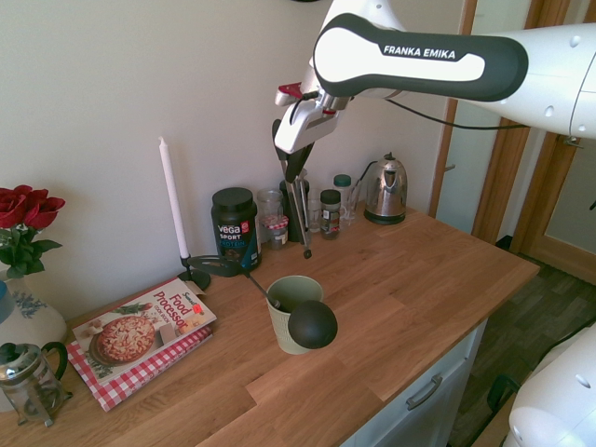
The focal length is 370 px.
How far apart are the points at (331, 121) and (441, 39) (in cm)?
32.4
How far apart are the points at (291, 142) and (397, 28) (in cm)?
22.3
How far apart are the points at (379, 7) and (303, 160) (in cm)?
28.7
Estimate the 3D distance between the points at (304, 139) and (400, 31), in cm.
21.7
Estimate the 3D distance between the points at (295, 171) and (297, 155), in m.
0.036
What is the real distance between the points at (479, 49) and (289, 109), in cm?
28.8
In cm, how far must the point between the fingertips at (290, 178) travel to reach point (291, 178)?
1.3
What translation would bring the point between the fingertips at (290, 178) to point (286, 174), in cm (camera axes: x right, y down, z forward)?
-0.7, -0.6, -0.9
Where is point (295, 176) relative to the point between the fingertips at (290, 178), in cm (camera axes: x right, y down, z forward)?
1.1, -0.2, -1.4
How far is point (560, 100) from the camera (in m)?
0.374
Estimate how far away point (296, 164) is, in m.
0.711
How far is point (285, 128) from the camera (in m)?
0.595
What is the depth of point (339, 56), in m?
0.458
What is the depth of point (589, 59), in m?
0.352
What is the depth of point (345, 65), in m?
0.459
